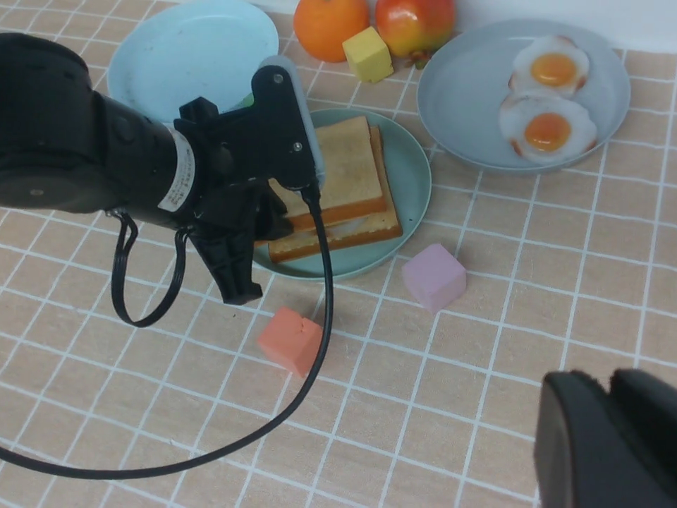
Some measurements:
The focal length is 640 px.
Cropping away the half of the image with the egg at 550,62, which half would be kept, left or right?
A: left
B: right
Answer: A: left
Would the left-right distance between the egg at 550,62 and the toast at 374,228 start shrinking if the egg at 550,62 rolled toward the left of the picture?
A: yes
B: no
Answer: A: yes
